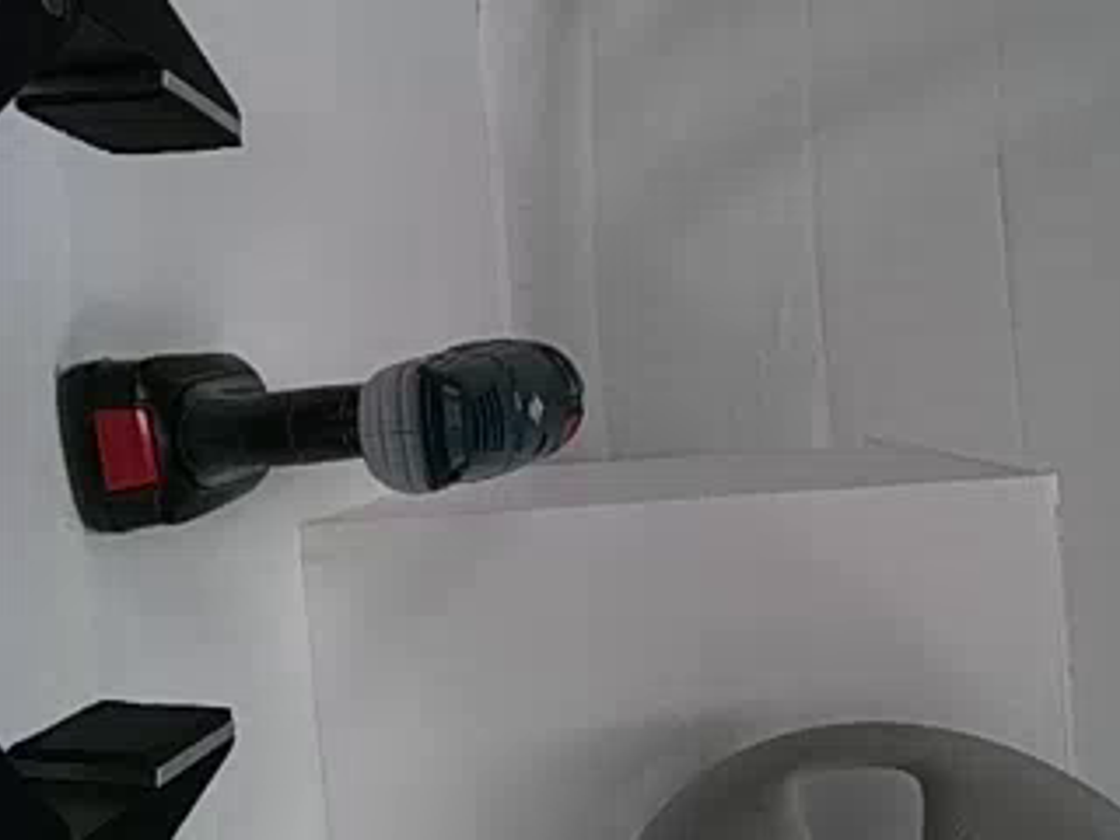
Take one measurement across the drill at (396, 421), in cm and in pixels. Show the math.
Physical size ~ 18.8 cm
Endpoints: (65, 450), (581, 405)
Size in the image = sqrt((581 - 65)**2 + (450 - 405)**2) = 518 px
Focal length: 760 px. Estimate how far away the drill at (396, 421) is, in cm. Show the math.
Depth = focal length * physical size / size in the image = 760 * 18.8 / 518 = 27.6 cm
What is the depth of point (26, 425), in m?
0.26
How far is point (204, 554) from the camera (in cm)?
34.5
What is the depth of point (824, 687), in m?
0.40
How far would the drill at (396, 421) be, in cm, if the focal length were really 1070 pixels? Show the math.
Depth = focal length * physical size / size in the image = 1070 * 18.8 / 518 = 38.8 cm
